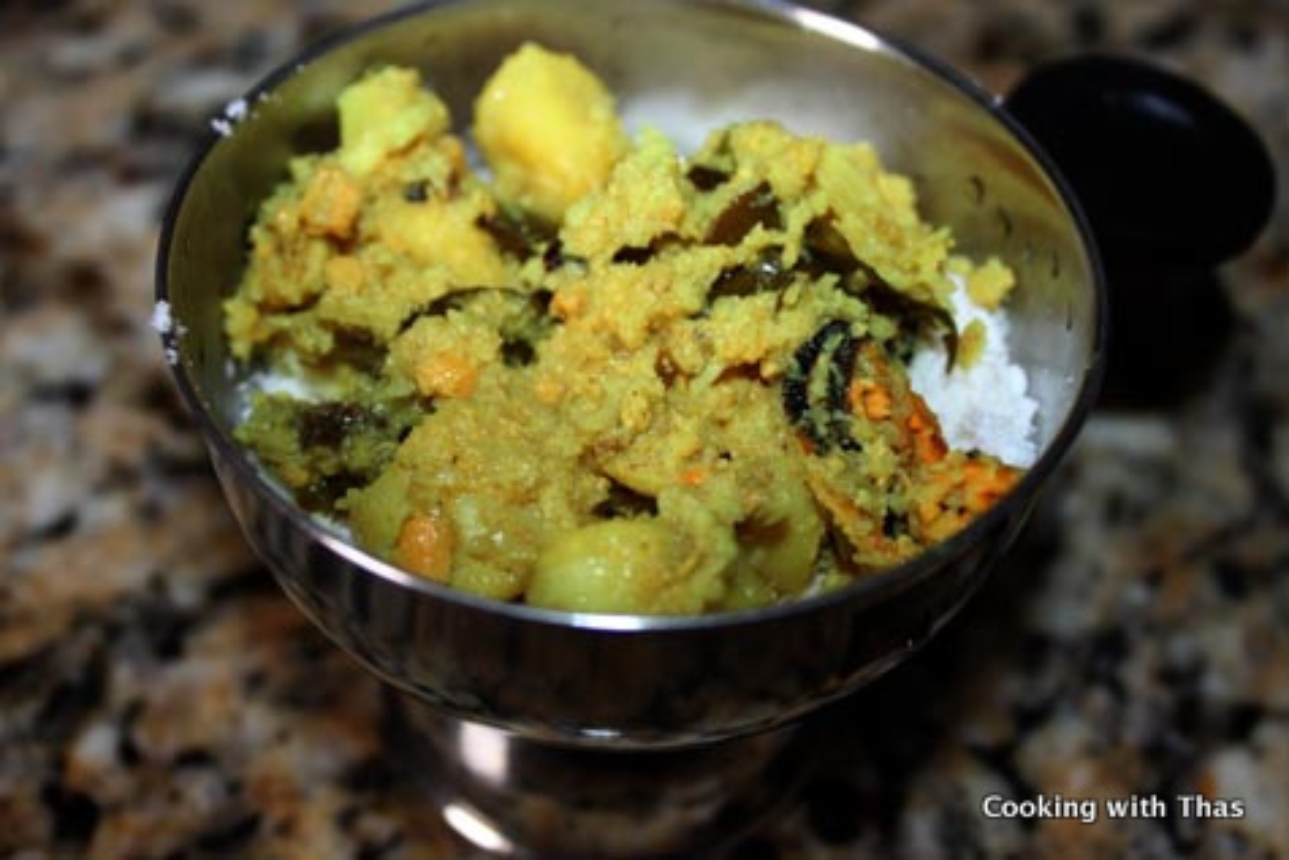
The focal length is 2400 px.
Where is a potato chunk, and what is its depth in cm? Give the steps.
Location: (546, 131)
Edges: (527, 44), (563, 215)
Apparent size = sqrt((563 - 527)**2 + (215 - 44)**2) = 175 px
Physical size ~ 2.2 cm
Depth = focal length * physical size / apparent size = 2400 * 2.2 / 175 = 30.2 cm
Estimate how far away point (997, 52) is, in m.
0.404
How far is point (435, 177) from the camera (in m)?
0.292
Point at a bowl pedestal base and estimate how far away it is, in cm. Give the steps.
Location: (595, 790)
Edges: (400, 758), (791, 796)
Apparent size = sqrt((791 - 400)**2 + (796 - 758)**2) = 393 px
Physical size ~ 5.0 cm
Depth = focal length * physical size / apparent size = 2400 * 5.0 / 393 = 30.5 cm
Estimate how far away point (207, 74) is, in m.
0.389
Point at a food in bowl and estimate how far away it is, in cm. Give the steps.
Location: (617, 354)
Edges: (242, 288), (1029, 419)
Apparent size = sqrt((1029 - 242)**2 + (419 - 288)**2) = 798 px
Physical size ~ 9.2 cm
Depth = focal length * physical size / apparent size = 2400 * 9.2 / 798 = 27.7 cm
